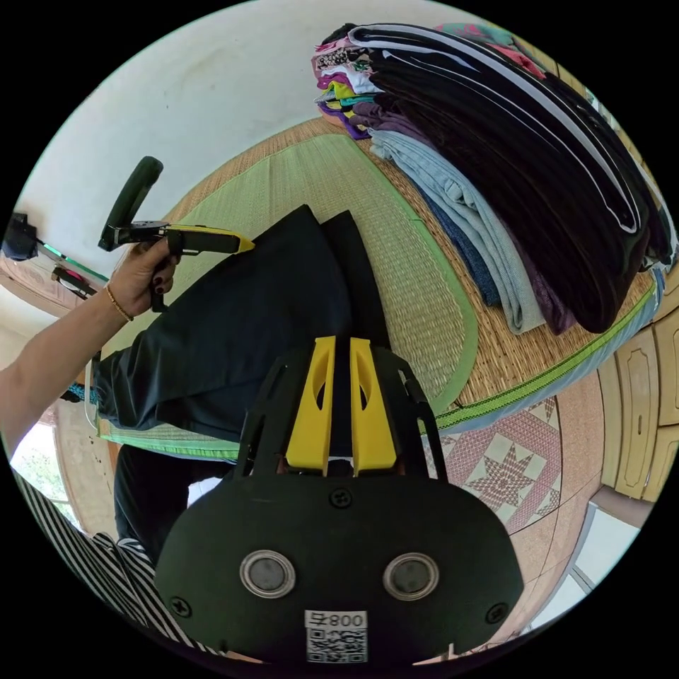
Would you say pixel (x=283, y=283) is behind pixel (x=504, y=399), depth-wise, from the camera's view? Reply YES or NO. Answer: YES
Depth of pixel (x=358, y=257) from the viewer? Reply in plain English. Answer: I'd say 22.7 cm.
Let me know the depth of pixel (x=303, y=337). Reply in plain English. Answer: It's about 21.6 cm away.
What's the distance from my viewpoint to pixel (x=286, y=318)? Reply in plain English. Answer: I'd say 22.8 cm.
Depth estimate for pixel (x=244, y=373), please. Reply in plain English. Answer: Its depth is about 23.2 cm.
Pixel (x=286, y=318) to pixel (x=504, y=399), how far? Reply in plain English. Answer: Straight line: 25.4 cm.
